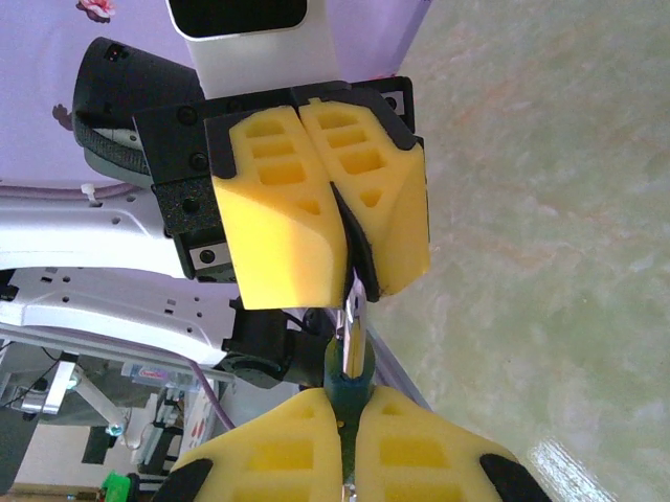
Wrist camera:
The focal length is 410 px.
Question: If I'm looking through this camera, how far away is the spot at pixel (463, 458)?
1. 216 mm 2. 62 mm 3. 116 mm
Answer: 2

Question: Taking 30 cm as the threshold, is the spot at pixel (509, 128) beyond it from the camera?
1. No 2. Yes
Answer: 2

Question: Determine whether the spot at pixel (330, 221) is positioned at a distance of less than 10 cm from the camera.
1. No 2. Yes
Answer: 2

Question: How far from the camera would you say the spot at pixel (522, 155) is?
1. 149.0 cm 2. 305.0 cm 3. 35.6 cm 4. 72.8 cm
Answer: 3

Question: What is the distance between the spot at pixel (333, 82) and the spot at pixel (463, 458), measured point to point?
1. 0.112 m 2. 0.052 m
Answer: 1

